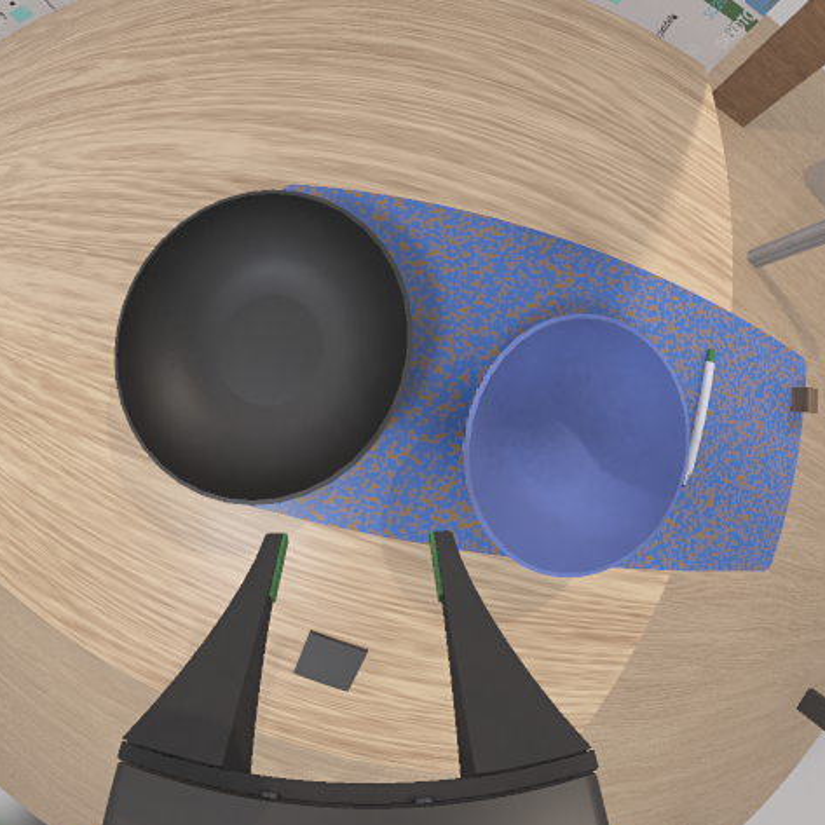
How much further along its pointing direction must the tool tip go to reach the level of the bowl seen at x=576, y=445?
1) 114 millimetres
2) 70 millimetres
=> 1
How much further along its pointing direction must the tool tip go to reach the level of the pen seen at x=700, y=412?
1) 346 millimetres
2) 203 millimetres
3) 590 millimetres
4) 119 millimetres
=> 4
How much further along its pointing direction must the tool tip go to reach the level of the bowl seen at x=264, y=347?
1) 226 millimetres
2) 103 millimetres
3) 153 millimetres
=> 3
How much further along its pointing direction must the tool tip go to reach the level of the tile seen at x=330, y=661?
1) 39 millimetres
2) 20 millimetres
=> 1
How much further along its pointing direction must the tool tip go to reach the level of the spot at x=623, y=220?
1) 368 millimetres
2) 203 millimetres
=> 2
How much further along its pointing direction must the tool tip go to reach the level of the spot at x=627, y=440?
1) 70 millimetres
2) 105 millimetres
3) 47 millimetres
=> 2
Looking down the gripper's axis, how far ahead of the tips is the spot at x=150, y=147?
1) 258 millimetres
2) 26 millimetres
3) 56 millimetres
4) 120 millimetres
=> 1
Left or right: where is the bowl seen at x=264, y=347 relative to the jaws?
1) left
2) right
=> 1
